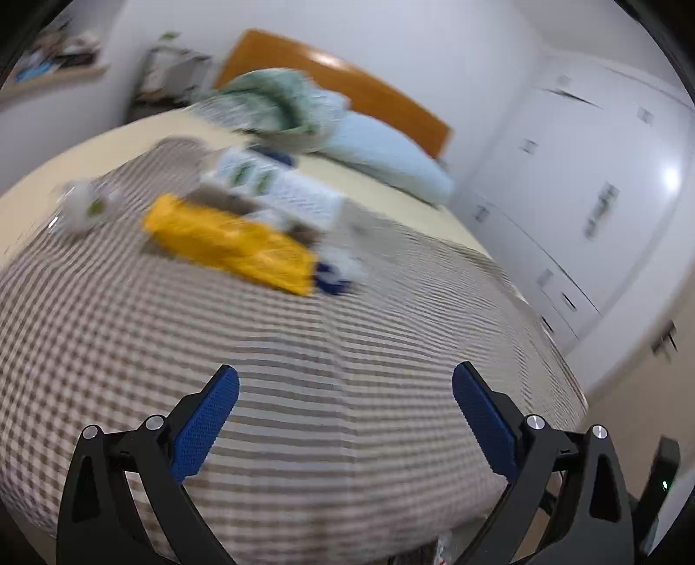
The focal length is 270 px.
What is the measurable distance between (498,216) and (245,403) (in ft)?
6.906

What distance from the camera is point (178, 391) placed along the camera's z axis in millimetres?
158

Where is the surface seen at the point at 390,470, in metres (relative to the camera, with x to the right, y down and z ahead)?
(0.039, 0.151, 0.190)

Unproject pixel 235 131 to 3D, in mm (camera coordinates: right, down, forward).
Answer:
(-402, -597, 802)

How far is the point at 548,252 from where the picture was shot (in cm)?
131.4

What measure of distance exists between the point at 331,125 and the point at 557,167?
5.185 ft

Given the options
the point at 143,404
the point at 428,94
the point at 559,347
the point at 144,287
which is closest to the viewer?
the point at 143,404

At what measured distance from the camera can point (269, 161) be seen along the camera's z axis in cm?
33.4

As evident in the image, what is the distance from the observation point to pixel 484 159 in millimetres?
1959

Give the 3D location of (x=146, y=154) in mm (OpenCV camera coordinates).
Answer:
(-341, -236, 320)

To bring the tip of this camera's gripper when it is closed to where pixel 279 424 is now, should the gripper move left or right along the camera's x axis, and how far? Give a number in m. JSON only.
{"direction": "left", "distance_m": 0.049}

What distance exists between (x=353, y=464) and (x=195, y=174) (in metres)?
0.496

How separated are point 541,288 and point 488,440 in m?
1.717

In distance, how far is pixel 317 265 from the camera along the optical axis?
1.126 ft

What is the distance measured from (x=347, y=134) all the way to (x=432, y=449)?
124.5cm

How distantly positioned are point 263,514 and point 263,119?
106.4 centimetres

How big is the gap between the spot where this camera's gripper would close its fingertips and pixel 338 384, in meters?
0.120

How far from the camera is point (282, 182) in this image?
0.336 meters

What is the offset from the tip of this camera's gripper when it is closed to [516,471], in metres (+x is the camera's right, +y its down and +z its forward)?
(0.050, 0.017, -0.078)

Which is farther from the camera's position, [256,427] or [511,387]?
[511,387]

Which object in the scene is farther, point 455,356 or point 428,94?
point 428,94

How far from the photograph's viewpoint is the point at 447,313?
49.9cm

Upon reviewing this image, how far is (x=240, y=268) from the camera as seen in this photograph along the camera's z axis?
280mm

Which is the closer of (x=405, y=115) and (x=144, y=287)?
(x=144, y=287)

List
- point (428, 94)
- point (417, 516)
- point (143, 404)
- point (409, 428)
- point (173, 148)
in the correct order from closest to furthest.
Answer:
1. point (143, 404)
2. point (417, 516)
3. point (409, 428)
4. point (173, 148)
5. point (428, 94)

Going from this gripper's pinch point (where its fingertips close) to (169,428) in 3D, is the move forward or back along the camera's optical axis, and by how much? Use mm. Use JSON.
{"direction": "back", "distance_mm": 70}

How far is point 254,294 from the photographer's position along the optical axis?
0.898ft
